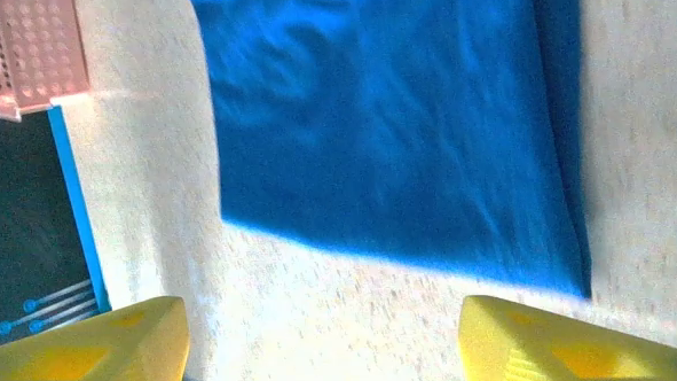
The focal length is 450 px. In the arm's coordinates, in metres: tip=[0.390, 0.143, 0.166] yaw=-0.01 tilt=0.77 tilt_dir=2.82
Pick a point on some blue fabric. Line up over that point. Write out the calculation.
Blue fabric: pixel (388, 13)
Spot straight below the gripper: (531, 178)
Offset right in the picture ≈ -0.078 m
Offset up in the picture ≈ 0.067 m
Picture right, in the arm's axes = (cos(yaw), sin(yaw)) = (cos(-0.01), sin(-0.01)) = (1.000, -0.010)
Picture up, in the arm's axes = (-sin(yaw), cos(yaw)) = (0.010, 1.000)
Move = offset right · picture right + offset up · picture up = -0.078 · (1.000, -0.010) + 0.067 · (0.010, 1.000) = (-0.077, 0.068) m
Target = tip + move = (0.390, 0.143) + (-0.077, 0.068) = (0.313, 0.211) m
Length of the move = √((-0.077)² + 0.068²) = 0.103 m
Lined up before moving (within 0.02 m)? 0.103 ≥ 0.02, so no
